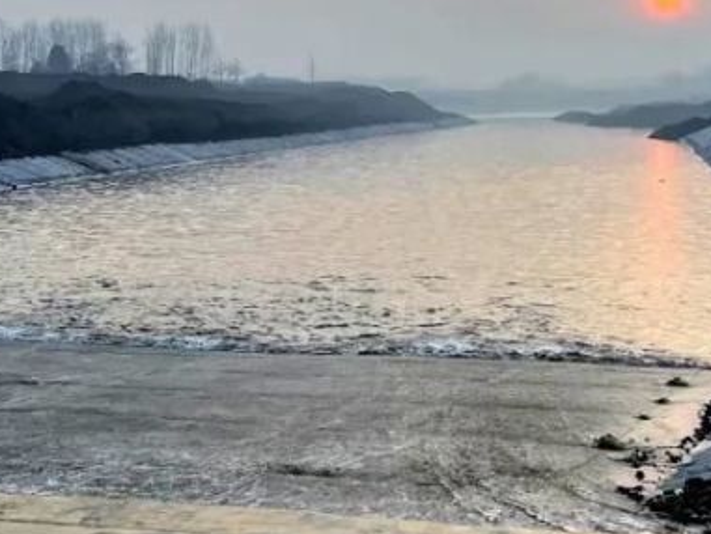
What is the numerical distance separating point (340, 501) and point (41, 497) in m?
3.26

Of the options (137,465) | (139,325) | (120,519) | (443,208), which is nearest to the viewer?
(120,519)

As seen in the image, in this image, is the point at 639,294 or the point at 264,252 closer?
the point at 639,294

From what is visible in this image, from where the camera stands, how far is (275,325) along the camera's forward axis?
25941mm

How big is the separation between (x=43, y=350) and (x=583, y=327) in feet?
35.0

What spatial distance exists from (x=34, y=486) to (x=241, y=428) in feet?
12.0

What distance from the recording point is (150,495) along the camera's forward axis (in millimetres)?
14007

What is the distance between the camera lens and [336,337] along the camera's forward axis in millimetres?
24865

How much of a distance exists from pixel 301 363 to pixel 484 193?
45056 mm

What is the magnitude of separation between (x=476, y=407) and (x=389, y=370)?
2.98m

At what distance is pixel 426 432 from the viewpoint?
56.8ft

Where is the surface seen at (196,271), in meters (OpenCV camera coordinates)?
(-4.26, 0.13, 34.21)

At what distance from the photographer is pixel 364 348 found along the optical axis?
2374 centimetres

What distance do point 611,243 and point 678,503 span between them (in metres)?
28.6

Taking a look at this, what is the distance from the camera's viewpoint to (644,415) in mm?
18756

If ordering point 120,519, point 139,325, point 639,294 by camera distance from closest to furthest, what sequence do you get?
point 120,519 → point 139,325 → point 639,294

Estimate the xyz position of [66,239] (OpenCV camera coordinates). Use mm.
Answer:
(-9644, -898, 42212)

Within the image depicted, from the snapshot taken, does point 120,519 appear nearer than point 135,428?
Yes

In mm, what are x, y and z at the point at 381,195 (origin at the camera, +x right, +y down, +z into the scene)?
(1220, -3556, 64443)

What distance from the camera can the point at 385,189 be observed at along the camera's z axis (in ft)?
226

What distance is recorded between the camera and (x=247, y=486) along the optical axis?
14518 mm

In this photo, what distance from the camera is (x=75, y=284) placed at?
3124cm

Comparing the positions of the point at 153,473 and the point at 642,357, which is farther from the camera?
the point at 642,357
